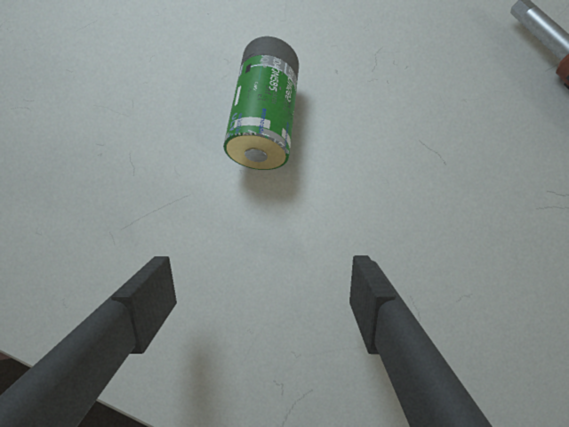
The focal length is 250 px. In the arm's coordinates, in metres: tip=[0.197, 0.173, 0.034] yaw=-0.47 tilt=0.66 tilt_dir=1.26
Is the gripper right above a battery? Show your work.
Battery: pixel (263, 105)
Going straight down, the gripper lands at: (273, 284)
Error right in the image ≈ 0.000 m
Error up in the image ≈ 0.077 m
Image right, in the arm's axes = (cos(yaw), sin(yaw)) = (cos(-0.47), sin(-0.47)) = (0.892, -0.453)
Image up, in the arm's axes = (-sin(yaw), cos(yaw)) = (0.453, 0.892)
Move = error right · image right + error up · image up = 0.000 · (0.892, -0.453) + 0.077 · (0.453, 0.892) = (0.035, 0.069) m
New position = tip + move = (0.197, 0.173) + (0.035, 0.069) = (0.232, 0.242) m
Length of the move = √(0.035² + 0.069²) = 0.077 m
Lined up (within 0.02 m)? 0.077 ≥ 0.02, so no
